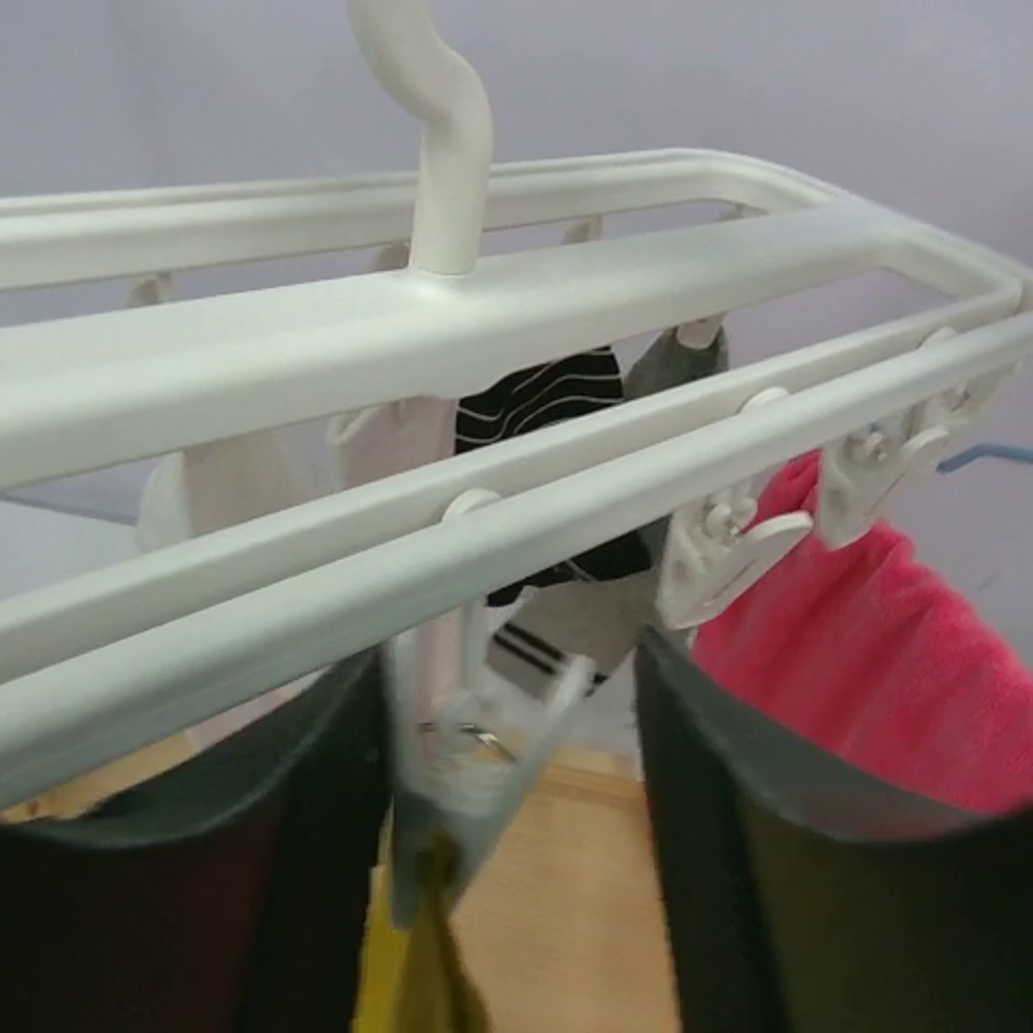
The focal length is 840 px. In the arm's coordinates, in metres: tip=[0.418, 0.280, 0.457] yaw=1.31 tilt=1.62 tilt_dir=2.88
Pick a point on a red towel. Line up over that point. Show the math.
Red towel: at (848, 644)
Going straight down, the gripper lands at: (510, 636)
Offset right in the picture ≈ 0.144 m
Offset up in the picture ≈ 0.100 m
Picture right, in the arm's axes = (cos(yaw), sin(yaw)) = (cos(1.31), sin(1.31)) = (0.258, 0.966)
Picture up, in the arm's axes = (-sin(yaw), cos(yaw)) = (-0.966, 0.258)
Move = offset right × picture right + offset up × picture up = 0.144 × (0.258, 0.966) + 0.100 × (-0.966, 0.258) = (-0.059, 0.165) m
Target = tip + move = (0.418, 0.280) + (-0.059, 0.165) = (0.359, 0.445) m
Length of the move = √((-0.059)² + 0.165²) = 0.175 m
Lined up already (within 0.02 m)? 0.175 ≥ 0.02, so no
